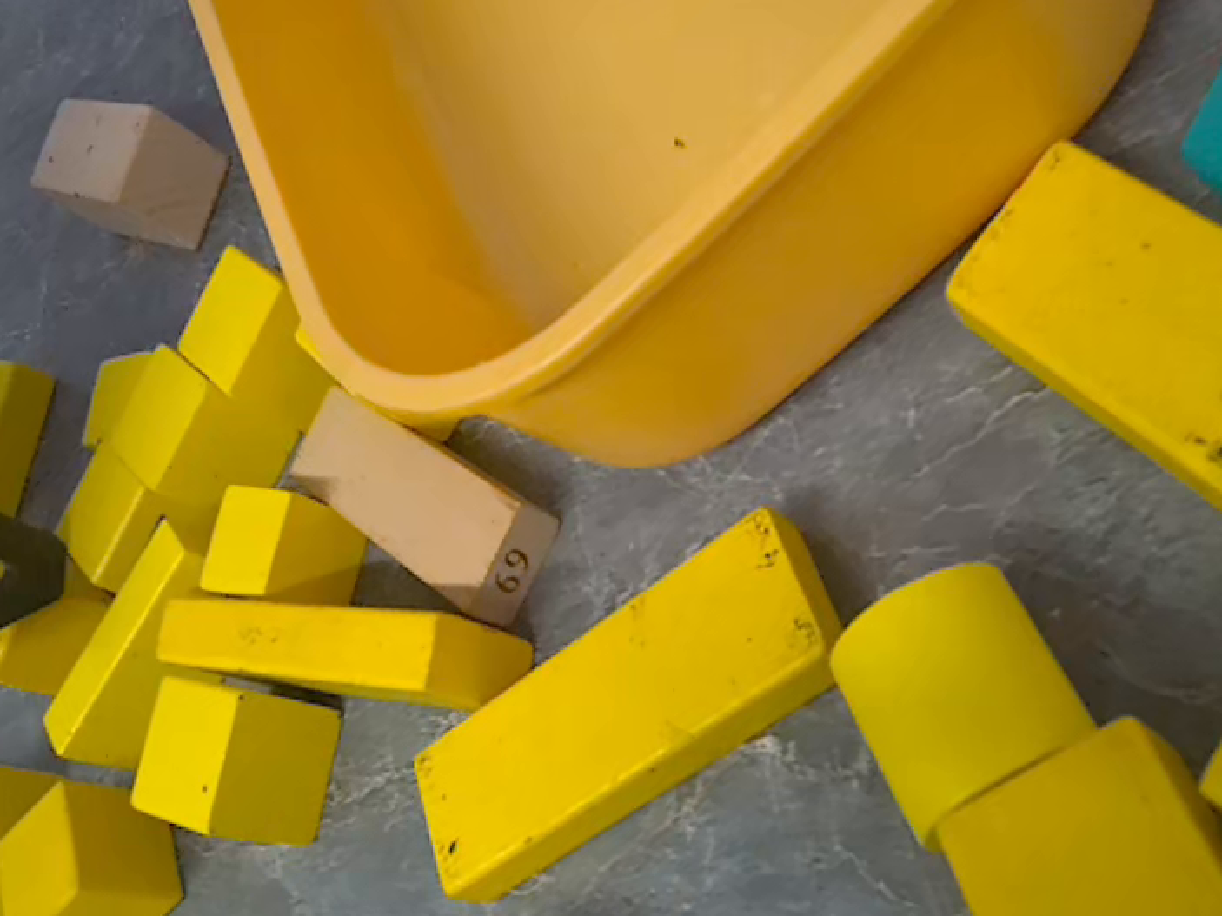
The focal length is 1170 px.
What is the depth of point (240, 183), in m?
0.36
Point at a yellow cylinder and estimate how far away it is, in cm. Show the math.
Location: (960, 697)
Edges: (894, 592), (1005, 779)
Apparent size = sqrt((1005 - 894)^2 + (779 - 592)^2) = 217 px
True size ≈ 2.9 cm
Depth = focal length * true size / apparent size = 1170 * 2.9 / 217 = 15.6 cm
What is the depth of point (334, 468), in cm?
27.6
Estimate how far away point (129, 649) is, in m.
0.28
